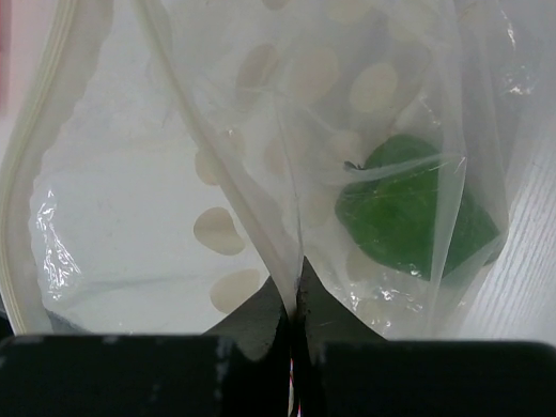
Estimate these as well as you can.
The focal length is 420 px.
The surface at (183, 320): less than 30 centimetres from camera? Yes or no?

No.

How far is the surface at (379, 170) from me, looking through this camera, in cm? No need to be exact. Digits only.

30

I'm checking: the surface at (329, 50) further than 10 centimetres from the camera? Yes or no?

Yes.

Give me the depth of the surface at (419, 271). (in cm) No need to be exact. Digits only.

30

